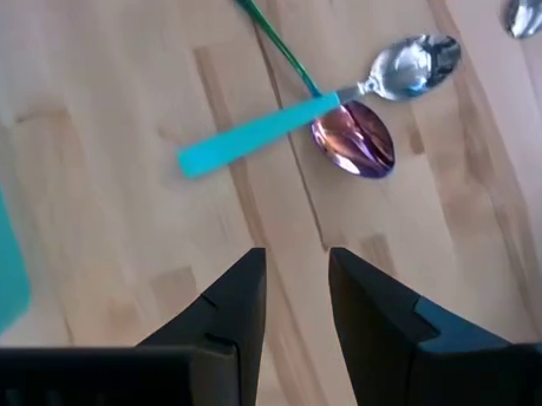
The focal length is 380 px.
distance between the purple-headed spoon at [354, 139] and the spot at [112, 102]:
16.0 cm
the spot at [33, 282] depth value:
24.8 cm
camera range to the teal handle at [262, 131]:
25.5 cm
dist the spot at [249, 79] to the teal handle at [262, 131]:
3.6 cm
